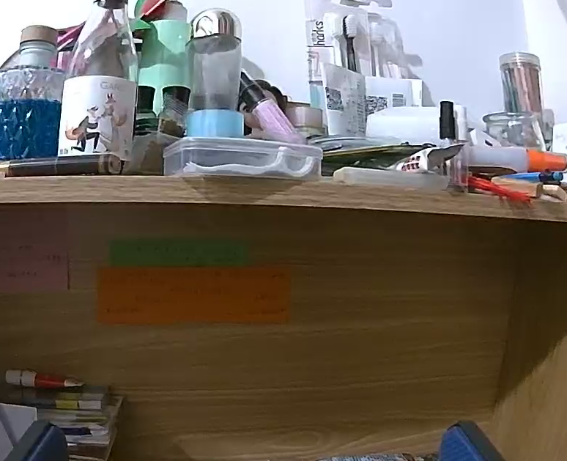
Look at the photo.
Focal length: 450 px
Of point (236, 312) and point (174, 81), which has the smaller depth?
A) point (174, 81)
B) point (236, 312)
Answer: A)
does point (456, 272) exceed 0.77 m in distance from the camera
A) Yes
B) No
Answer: B)
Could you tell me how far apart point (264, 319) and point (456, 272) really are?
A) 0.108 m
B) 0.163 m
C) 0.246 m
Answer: C)
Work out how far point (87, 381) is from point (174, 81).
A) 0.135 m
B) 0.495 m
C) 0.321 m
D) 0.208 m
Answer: C)
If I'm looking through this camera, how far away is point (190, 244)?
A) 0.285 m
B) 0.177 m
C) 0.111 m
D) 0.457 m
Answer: D)
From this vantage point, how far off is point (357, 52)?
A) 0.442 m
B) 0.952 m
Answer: A)
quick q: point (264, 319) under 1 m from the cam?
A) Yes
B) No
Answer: A)
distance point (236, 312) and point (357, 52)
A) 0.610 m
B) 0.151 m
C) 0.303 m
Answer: C)
